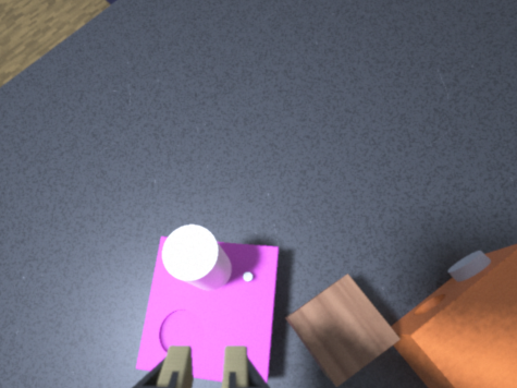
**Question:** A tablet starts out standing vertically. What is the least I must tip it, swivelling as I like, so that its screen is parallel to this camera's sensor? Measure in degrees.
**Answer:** approx. 67 degrees

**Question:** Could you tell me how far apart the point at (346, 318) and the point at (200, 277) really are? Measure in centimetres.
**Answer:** approx. 8.9 centimetres

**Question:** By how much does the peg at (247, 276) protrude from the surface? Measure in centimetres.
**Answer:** approx. 0.7 centimetres

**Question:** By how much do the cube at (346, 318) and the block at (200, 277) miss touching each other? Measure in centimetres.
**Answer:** approx. 0.9 centimetres

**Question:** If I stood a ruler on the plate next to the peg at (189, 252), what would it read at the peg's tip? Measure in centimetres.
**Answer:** approx. 5.4 centimetres

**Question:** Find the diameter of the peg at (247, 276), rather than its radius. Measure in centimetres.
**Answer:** approx. 0.5 centimetres

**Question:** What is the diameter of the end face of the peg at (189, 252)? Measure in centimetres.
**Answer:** approx. 2.7 centimetres

